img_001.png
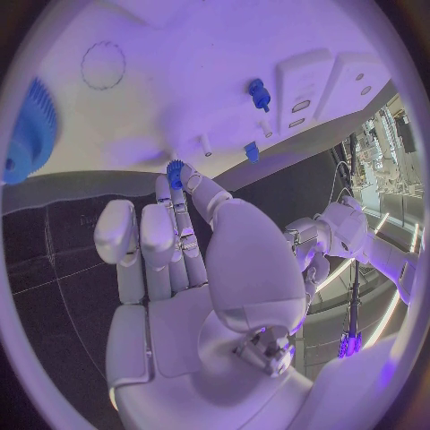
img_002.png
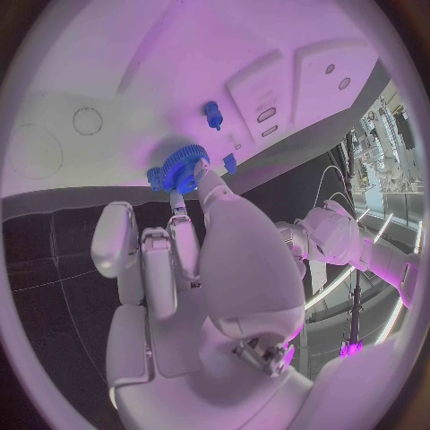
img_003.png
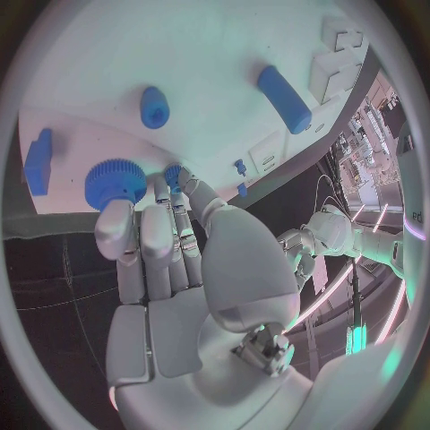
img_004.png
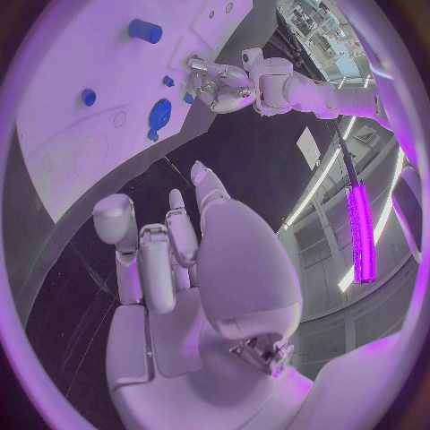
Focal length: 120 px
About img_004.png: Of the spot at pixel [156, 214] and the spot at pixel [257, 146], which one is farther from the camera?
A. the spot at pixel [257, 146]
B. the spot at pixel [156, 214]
A. the spot at pixel [257, 146]
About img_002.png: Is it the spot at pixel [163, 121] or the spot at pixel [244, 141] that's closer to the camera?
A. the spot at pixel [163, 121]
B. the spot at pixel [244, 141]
A. the spot at pixel [163, 121]
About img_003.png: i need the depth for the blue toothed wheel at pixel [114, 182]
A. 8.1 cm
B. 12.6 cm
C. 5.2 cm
A. 8.1 cm
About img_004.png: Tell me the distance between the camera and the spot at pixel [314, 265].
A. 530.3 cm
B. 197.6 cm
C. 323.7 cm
B. 197.6 cm
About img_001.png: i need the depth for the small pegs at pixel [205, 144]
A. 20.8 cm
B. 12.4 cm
B. 12.4 cm
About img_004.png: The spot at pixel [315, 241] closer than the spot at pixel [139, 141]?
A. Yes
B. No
B. No
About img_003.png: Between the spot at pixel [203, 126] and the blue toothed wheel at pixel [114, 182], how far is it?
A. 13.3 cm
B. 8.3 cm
B. 8.3 cm
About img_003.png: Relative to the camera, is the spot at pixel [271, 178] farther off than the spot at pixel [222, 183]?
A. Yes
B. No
A. Yes
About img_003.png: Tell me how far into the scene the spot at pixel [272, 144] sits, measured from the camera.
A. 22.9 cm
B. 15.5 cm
B. 15.5 cm
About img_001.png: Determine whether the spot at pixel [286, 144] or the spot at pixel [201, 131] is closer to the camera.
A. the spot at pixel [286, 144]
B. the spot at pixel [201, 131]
B. the spot at pixel [201, 131]
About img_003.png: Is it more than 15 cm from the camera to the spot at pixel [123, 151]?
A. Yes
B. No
B. No
